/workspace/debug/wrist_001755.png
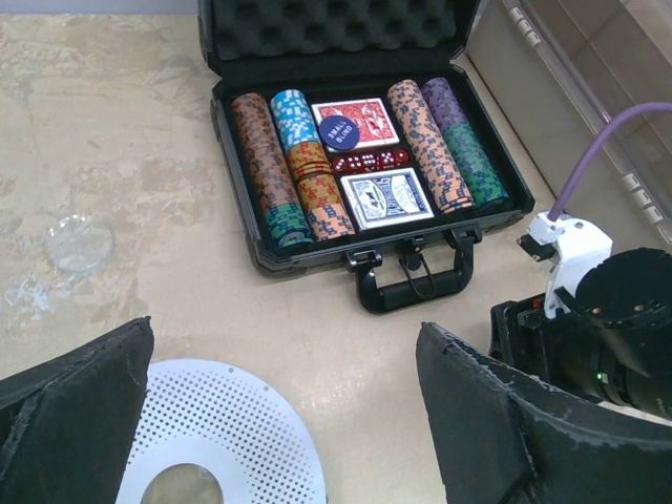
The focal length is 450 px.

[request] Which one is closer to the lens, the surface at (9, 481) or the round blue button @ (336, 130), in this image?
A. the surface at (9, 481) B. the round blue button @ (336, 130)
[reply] A. the surface at (9, 481)
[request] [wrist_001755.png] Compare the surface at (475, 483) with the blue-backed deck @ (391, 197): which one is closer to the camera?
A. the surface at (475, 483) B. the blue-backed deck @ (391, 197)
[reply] A. the surface at (475, 483)
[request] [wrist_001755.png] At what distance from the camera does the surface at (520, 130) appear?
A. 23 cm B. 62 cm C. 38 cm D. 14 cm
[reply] B. 62 cm
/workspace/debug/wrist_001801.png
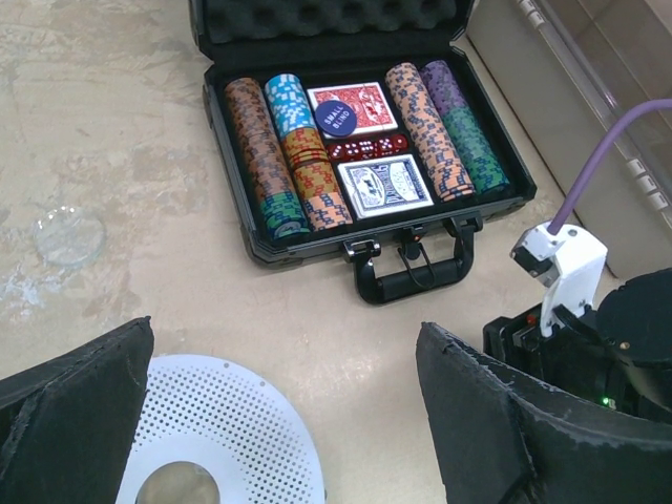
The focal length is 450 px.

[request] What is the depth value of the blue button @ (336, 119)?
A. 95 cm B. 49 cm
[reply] B. 49 cm
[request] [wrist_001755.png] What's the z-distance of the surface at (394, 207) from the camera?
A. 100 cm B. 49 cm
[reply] B. 49 cm
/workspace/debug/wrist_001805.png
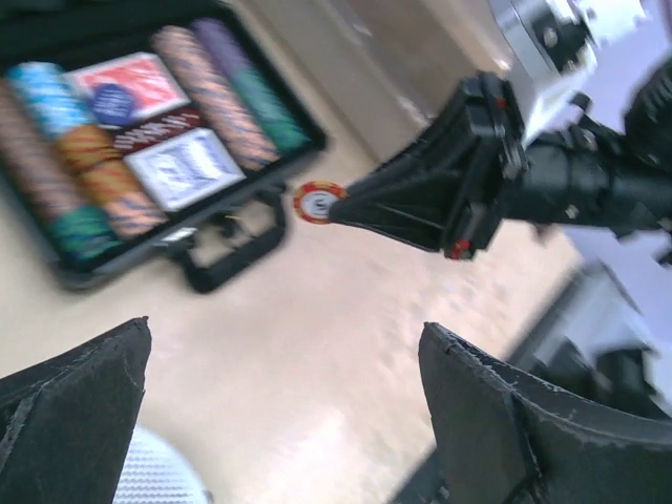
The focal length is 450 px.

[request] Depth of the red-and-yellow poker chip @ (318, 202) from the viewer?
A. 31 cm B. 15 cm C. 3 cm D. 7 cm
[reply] A. 31 cm
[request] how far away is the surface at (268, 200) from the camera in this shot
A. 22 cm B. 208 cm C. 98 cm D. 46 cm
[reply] D. 46 cm
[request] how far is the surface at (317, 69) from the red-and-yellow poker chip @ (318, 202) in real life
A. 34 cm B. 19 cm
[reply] A. 34 cm
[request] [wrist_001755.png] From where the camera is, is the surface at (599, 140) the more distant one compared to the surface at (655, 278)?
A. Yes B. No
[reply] A. Yes
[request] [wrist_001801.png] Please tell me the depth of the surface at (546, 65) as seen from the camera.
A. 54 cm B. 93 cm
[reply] A. 54 cm
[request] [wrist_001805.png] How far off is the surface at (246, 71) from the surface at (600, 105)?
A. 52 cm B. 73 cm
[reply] A. 52 cm
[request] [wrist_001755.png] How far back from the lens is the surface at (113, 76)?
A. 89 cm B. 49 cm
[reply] B. 49 cm
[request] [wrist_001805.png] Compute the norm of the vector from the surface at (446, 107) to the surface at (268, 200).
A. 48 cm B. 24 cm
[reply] B. 24 cm
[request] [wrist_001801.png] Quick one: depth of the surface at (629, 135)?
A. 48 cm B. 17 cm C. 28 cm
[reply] A. 48 cm
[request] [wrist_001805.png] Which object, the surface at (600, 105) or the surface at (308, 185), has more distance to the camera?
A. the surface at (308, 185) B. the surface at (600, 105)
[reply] B. the surface at (600, 105)
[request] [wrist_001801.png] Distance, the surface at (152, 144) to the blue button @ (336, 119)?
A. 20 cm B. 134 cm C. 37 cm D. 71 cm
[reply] A. 20 cm
